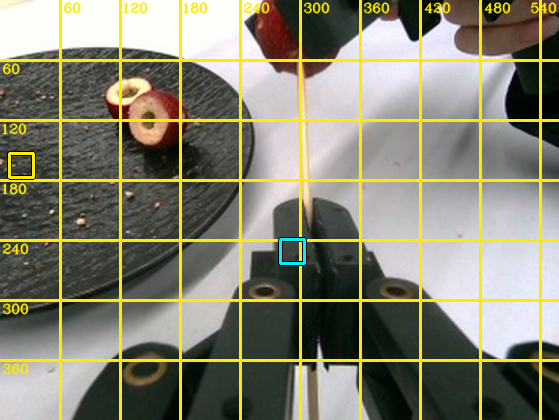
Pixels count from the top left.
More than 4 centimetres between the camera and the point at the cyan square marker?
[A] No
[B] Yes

[B]

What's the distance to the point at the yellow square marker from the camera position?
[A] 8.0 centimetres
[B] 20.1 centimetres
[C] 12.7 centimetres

[B]

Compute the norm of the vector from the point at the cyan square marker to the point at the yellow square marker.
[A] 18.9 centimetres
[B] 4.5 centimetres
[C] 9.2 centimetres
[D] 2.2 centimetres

[A]

